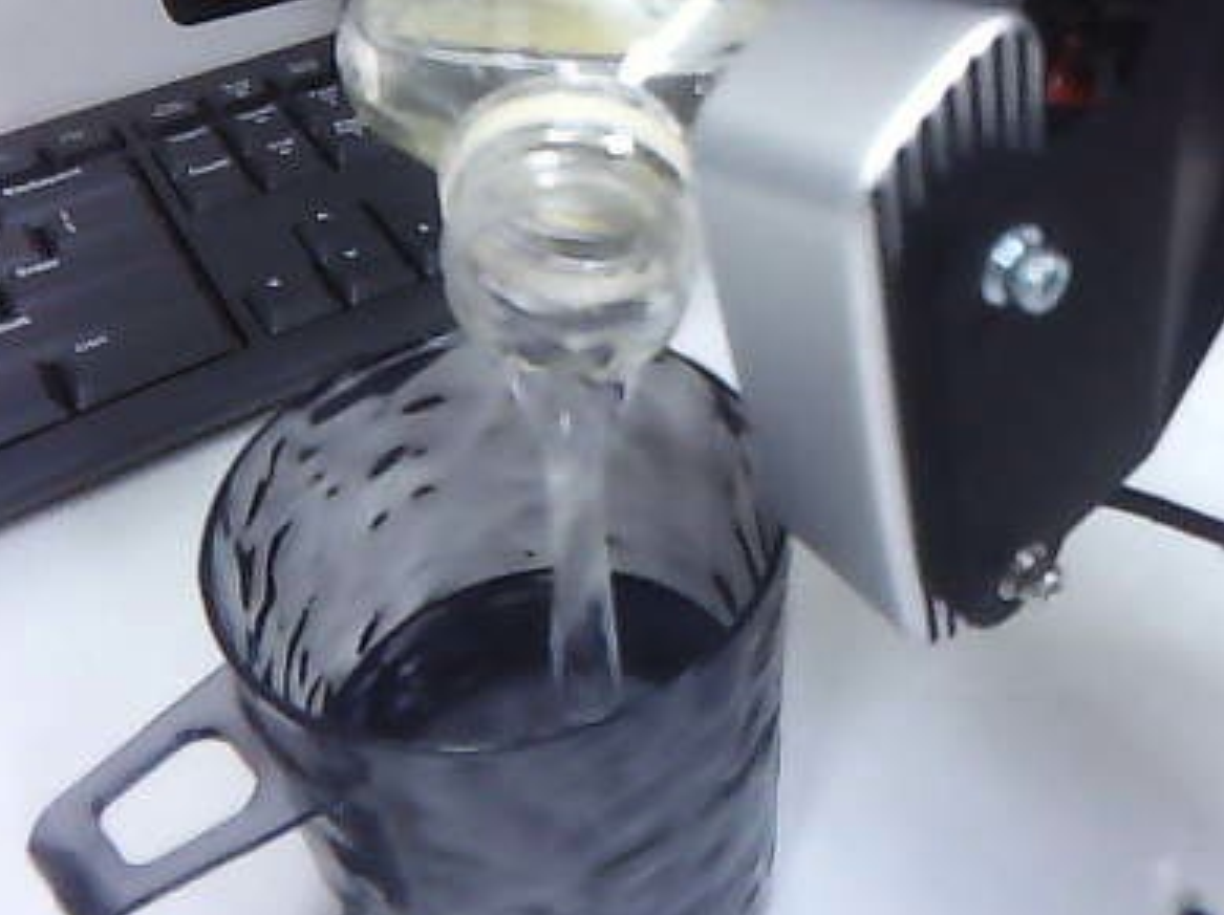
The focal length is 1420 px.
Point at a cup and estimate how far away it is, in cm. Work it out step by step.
Location: (552, 885)
Opposite edges: (160, 717), (776, 740)
Span in pixels = sqrt((776 - 160)^2 + (740 - 717)^2) = 616 px
Real span ≈ 8.1 cm
Depth = focal length * real span / span in pixels = 1420 * 8.1 / 616 = 18.7 cm
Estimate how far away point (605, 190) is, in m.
0.150
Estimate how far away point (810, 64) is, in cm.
11.4
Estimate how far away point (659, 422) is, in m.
0.221
